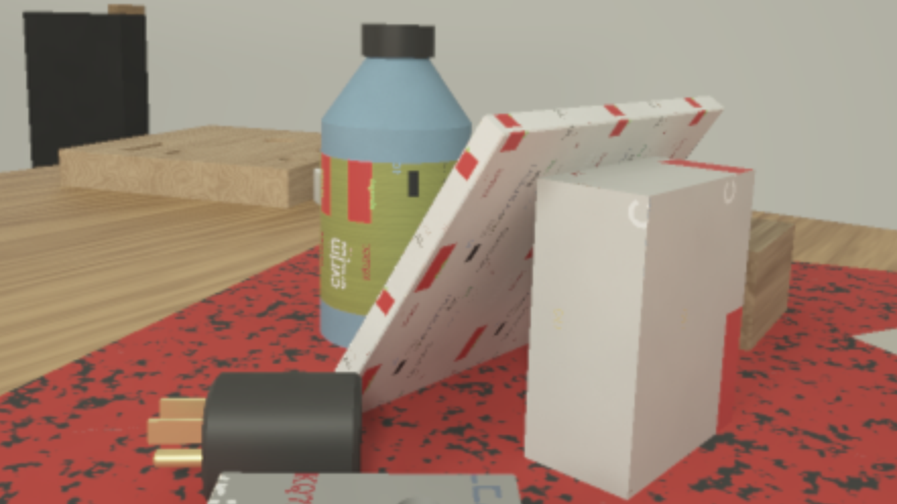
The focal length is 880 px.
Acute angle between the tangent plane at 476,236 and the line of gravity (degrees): 33
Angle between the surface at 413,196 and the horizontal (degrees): 90
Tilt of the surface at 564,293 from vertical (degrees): 0
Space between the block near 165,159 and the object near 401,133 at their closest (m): 0.23
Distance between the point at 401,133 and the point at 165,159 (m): 0.36
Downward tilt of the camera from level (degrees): 15
